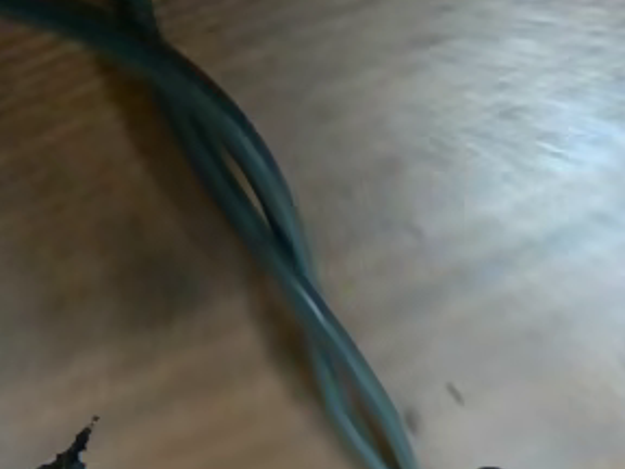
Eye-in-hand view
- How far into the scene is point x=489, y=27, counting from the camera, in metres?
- ~0.098 m
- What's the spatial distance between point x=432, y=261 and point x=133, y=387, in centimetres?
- ~5.3 cm
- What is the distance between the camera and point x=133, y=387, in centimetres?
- ~11.1 cm
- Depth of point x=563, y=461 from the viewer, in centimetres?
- ~17.0 cm
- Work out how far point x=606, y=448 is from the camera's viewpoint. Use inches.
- ~6.8 in
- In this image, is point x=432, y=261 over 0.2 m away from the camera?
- no
